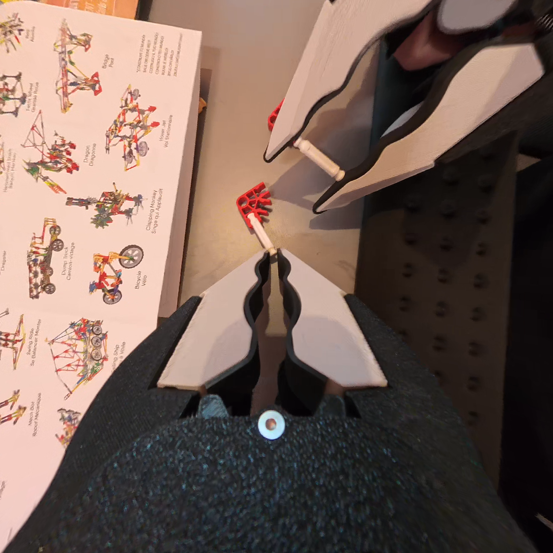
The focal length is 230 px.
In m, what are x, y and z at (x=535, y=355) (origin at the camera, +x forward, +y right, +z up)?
(0.166, 0.185, -0.057)

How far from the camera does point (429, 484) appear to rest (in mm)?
43

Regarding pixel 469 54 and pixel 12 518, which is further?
pixel 12 518

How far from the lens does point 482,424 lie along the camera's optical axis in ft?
0.472

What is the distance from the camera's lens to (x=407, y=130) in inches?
4.24

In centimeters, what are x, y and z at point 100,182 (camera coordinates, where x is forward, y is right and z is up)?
(13.9, -10.5, 5.6)

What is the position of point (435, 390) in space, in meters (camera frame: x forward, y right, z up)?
(0.062, 0.042, -0.030)

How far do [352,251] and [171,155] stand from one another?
134 millimetres

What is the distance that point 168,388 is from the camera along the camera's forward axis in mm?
63

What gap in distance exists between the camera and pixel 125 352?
0.130 meters

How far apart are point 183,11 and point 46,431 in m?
0.295

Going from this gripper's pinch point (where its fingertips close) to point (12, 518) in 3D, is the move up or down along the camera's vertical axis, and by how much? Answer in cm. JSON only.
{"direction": "down", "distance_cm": 15.0}

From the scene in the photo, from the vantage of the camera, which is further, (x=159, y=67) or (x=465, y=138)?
(x=159, y=67)

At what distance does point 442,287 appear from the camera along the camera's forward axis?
0.149 metres

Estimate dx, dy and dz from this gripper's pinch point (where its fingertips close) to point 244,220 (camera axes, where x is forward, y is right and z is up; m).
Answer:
(0.013, -0.023, 0.024)

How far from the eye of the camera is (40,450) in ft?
0.434

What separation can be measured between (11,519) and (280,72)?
32.8 centimetres

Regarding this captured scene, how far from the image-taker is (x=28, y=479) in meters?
0.131

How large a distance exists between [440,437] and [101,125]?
212 millimetres

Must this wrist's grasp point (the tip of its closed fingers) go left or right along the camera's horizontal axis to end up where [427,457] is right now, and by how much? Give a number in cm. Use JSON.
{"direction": "right", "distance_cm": 3.2}

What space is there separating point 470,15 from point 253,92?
12.6 centimetres

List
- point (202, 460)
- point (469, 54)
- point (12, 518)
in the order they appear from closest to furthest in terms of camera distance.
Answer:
point (202, 460) → point (469, 54) → point (12, 518)

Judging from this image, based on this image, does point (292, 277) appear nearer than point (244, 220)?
Yes

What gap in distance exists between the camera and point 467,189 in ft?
0.506

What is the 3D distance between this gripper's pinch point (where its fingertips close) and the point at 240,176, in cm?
6.4

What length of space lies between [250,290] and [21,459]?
0.171 m

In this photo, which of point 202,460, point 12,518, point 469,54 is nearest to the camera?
point 202,460
